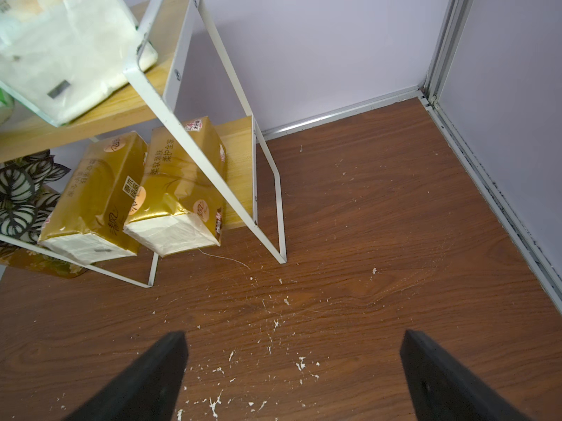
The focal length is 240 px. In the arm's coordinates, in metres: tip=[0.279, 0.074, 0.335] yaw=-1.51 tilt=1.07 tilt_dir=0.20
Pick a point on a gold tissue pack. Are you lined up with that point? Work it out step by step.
Gold tissue pack: pixel (174, 221)
Where the gripper would land if lowered vertically: (336, 372)
Error right in the image ≈ -0.134 m
Error up in the image ≈ 0.114 m
Image right, in the arm's axes = (cos(yaw), sin(yaw)) = (cos(-1.51), sin(-1.51)) = (0.061, -0.998)
Image up, in the arm's axes = (-sin(yaw), cos(yaw)) = (0.998, 0.061)
Move = error right × image right + error up × image up = -0.134 × (0.061, -0.998) + 0.114 × (0.998, 0.061) = (0.106, 0.141) m
Goal = tip + move = (0.279, 0.074) + (0.106, 0.141) = (0.385, 0.215) m
Distance to move = √(0.106² + 0.141²) = 0.176 m
Lined up (within 0.02 m)? 0.176 ≥ 0.02, so no
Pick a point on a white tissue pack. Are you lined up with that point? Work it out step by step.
White tissue pack: pixel (52, 48)
Where the gripper would land if lowered vertically: (336, 372)
Error right in the image ≈ -0.126 m
Error up in the image ≈ 0.141 m
Image right, in the arm's axes = (cos(yaw), sin(yaw)) = (cos(-1.51), sin(-1.51)) = (0.061, -0.998)
Image up, in the arm's axes = (-sin(yaw), cos(yaw)) = (0.998, 0.061)
Move = error right × image right + error up × image up = -0.126 × (0.061, -0.998) + 0.141 × (0.998, 0.061) = (0.133, 0.134) m
Goal = tip + move = (0.279, 0.074) + (0.133, 0.134) = (0.412, 0.208) m
Distance to move = √(0.133² + 0.134²) = 0.189 m
Lined up (within 0.02 m)? 0.189 ≥ 0.02, so no
